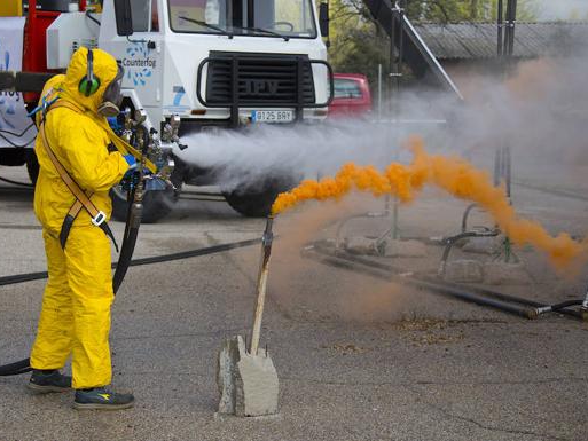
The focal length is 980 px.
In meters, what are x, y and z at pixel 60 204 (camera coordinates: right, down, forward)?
(-1.19, -0.08, 5.00)

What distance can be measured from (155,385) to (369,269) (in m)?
3.39

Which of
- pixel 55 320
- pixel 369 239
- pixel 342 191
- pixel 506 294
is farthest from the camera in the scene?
pixel 369 239

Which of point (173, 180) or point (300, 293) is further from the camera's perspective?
point (173, 180)

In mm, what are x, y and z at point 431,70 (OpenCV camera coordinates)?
(1546, -1687, 11030)

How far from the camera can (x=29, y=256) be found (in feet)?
30.9

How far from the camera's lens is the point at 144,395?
5.27 m

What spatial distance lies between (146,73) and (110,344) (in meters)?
5.56

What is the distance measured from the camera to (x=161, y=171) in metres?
5.29

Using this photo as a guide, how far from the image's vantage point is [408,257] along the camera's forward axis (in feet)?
30.7

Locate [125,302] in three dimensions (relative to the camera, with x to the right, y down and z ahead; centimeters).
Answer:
(-128, 63, 746)

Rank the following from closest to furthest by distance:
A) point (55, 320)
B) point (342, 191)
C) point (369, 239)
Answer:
1. point (55, 320)
2. point (342, 191)
3. point (369, 239)

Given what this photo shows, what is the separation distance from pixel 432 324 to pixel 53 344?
9.08 ft

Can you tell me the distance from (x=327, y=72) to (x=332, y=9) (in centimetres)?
2332

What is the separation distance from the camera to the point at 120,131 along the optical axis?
5.38 m

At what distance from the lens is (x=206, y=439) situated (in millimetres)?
4635

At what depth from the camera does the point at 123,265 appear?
540 centimetres

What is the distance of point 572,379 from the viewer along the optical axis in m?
5.60

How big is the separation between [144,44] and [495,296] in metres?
5.53

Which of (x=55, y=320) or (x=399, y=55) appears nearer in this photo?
(x=55, y=320)

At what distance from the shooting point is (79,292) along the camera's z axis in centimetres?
490

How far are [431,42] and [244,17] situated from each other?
13.8 metres

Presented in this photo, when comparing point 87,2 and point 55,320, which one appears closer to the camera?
point 55,320
